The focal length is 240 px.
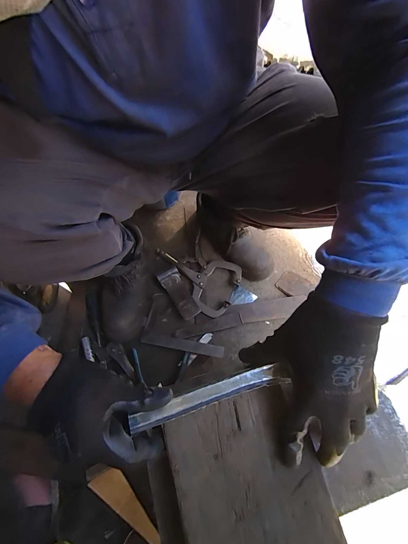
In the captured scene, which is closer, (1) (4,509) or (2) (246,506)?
(2) (246,506)

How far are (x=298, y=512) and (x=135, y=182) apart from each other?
1.516 ft

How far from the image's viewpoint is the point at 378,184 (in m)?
0.21

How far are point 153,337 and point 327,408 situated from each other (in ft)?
1.49

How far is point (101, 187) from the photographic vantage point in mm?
315

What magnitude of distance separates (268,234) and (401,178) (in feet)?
1.76

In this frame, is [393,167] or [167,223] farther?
[167,223]

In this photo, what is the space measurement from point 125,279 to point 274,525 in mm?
488

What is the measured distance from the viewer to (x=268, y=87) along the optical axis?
0.34 m

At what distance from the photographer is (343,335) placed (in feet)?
0.75

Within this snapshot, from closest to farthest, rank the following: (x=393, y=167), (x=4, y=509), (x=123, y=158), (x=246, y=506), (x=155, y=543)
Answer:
(x=393, y=167)
(x=246, y=506)
(x=123, y=158)
(x=155, y=543)
(x=4, y=509)

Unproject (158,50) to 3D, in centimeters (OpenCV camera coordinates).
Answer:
(-3.8, -18.4, 20.0)

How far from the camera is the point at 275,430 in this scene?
0.27 metres

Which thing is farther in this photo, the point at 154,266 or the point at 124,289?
the point at 154,266

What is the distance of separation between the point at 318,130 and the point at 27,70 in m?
0.30

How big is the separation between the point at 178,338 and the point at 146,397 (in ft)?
1.12

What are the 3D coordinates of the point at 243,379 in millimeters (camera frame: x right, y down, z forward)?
(47, 129, 288)

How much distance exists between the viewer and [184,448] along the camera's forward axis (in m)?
0.27

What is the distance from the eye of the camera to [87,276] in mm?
410

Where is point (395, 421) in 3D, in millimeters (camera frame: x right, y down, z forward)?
(245, 191, 308)

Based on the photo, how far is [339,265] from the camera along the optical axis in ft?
0.71

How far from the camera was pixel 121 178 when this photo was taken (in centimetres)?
34.6

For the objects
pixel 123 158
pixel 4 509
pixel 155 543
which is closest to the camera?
pixel 123 158
